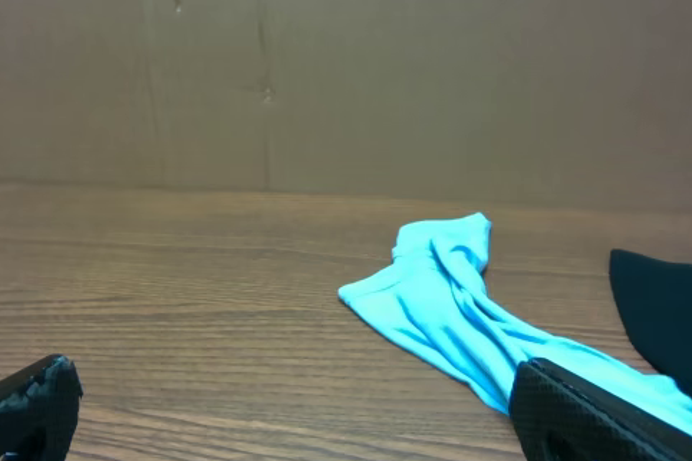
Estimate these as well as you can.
How much left-right adjustment before the fingers are lined up with the black garment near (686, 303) in cm? Answer in JSON. Use signs: + is right.
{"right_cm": 33.2}
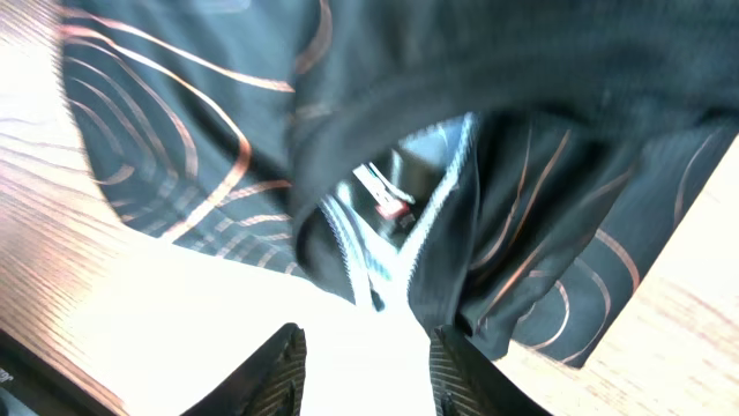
How much left-right adjustment before the fingers are lined up with the black garment near (602, 179) in cm? Answer in JSON. Use signs: + is right.
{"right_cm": 8.9}
